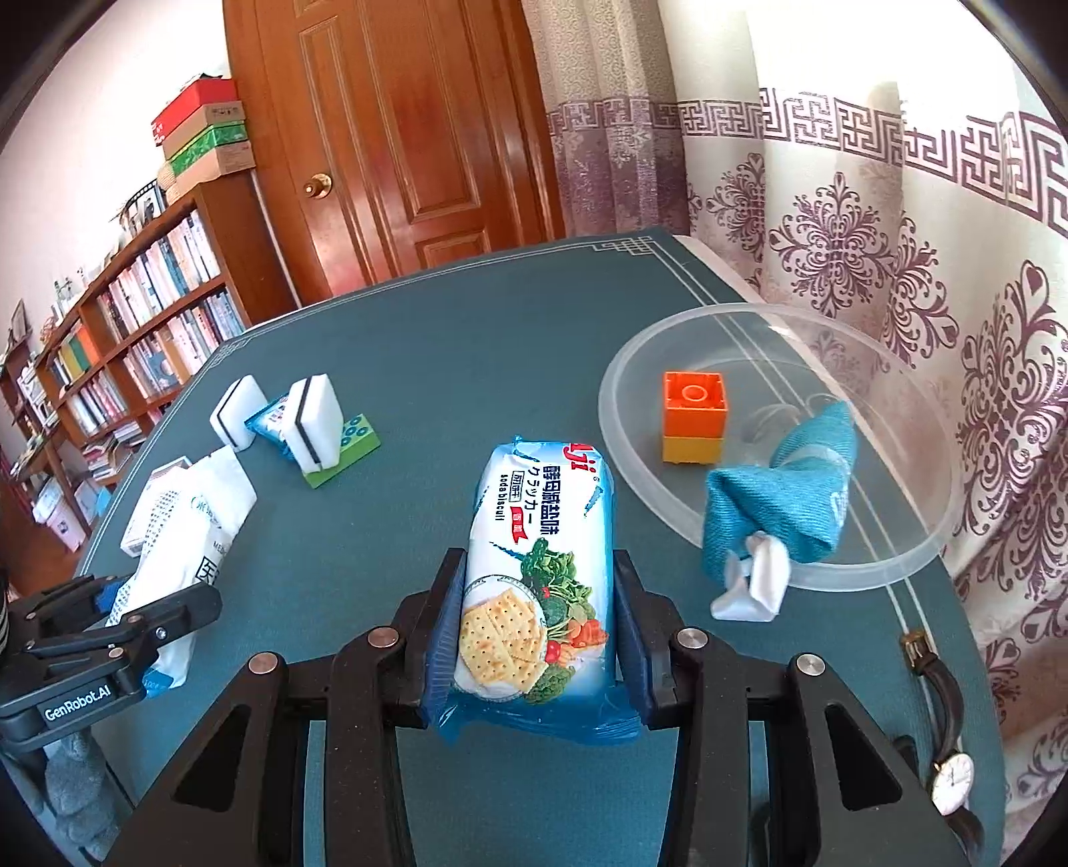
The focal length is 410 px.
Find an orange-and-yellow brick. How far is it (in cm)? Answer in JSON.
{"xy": [695, 399], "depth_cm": 19.3}
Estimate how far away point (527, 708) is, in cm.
9.0
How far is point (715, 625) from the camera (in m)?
0.15
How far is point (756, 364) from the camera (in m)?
0.27
